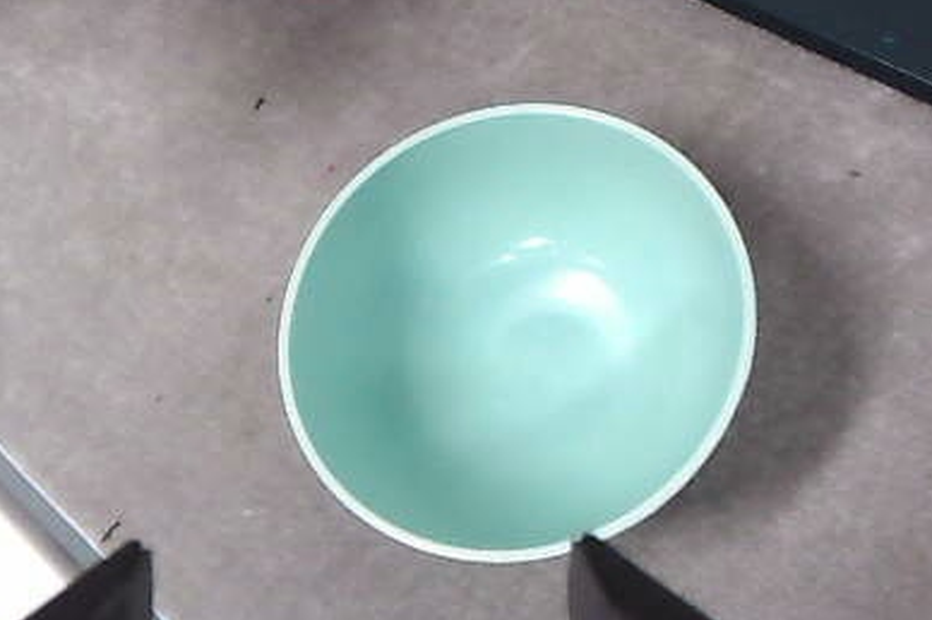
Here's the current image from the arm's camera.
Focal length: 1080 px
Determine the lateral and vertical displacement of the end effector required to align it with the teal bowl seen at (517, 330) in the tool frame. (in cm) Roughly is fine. 5 cm right and 5 cm down
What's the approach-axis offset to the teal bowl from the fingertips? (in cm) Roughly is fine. 19 cm
